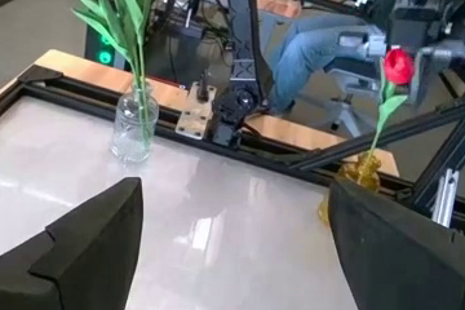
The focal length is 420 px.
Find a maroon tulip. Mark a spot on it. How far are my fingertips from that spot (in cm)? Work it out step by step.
Where the fingertips would meet: pixel (241, 200), depth ≈ 11.0 cm
Maroon tulip: pixel (399, 70), depth ≈ 50.4 cm
Ahead = object depth − fingertip depth = 50.4 − 11.0 = 39.4 cm
Right of the fingertips ≈ 22.8 cm
Down from the fingertips ≈ -8.8 cm
Distance = √(ahead² + right² + down²) = √(39.4² + 22.8² + (-8.8)²) = 46.4 cm
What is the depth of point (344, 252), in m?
0.10
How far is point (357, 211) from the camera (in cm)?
9.0
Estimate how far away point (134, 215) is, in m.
0.10
